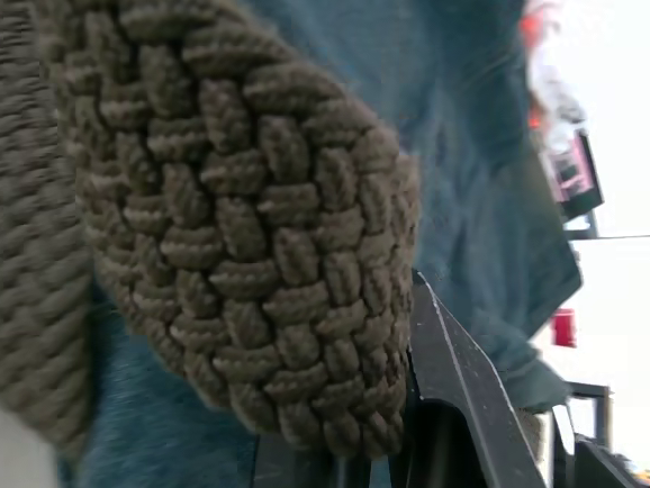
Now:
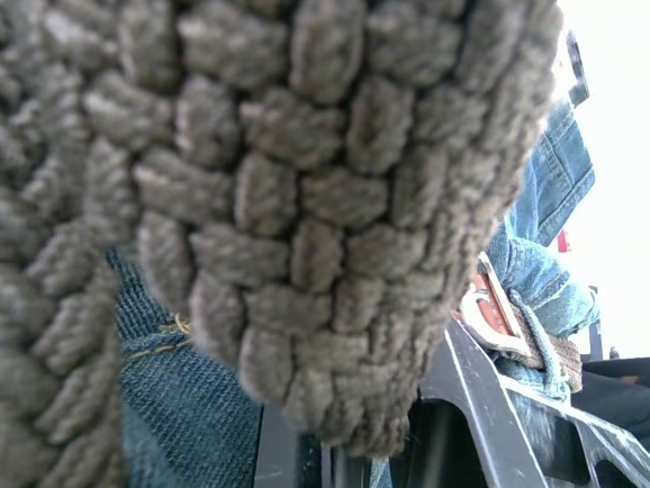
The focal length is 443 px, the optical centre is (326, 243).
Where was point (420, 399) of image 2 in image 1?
on the gripper
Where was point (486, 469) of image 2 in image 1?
on the gripper
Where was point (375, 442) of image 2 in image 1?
on the gripper
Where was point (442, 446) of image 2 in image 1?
on the gripper
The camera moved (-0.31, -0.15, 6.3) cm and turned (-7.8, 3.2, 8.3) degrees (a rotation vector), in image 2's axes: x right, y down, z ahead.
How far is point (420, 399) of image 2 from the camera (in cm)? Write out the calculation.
Same point in image 1: it moves with the camera, so can't triangulate
Depth by eye ~ 6.5 cm
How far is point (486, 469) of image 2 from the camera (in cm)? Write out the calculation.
Same point in image 1: it moves with the camera, so can't triangulate
Depth by eye ~ 5.7 cm
